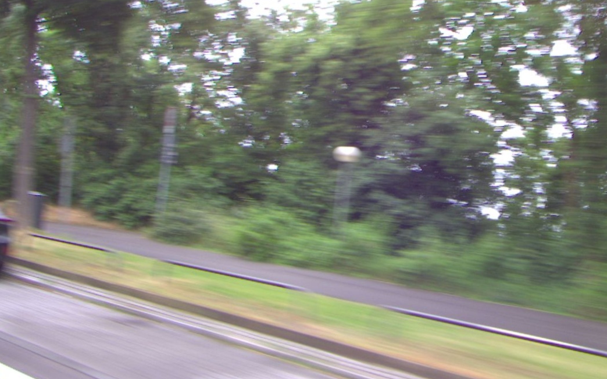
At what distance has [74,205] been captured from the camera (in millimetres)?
26143

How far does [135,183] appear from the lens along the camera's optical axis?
963 inches

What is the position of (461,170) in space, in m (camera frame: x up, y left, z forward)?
(0.68, -5.68, 20.23)

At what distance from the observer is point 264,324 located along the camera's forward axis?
740 cm

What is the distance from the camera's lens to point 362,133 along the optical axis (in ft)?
71.5

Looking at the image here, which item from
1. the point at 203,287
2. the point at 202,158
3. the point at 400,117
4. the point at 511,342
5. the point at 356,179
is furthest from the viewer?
the point at 202,158

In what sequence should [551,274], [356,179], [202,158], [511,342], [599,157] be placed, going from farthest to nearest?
1. [202,158]
2. [356,179]
3. [551,274]
4. [599,157]
5. [511,342]

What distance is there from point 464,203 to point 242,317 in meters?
14.6

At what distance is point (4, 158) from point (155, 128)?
21.4ft

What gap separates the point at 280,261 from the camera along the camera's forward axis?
1486cm

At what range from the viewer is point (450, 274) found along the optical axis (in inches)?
483

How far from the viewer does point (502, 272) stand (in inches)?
475

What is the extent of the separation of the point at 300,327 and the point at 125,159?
18.1 m

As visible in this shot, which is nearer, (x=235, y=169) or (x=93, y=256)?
(x=93, y=256)

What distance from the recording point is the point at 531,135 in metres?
30.1

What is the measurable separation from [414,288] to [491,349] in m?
5.91

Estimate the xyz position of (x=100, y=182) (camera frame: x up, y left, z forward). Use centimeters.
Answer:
(17, 800, 2494)

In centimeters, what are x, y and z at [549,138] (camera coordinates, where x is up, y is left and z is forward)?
(271, -1312, 2935)

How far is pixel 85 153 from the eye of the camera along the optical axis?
26.7 metres

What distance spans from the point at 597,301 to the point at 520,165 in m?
22.5

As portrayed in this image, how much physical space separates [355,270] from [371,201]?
287 inches

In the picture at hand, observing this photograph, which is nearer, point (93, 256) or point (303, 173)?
point (93, 256)

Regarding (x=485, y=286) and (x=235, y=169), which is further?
(x=235, y=169)
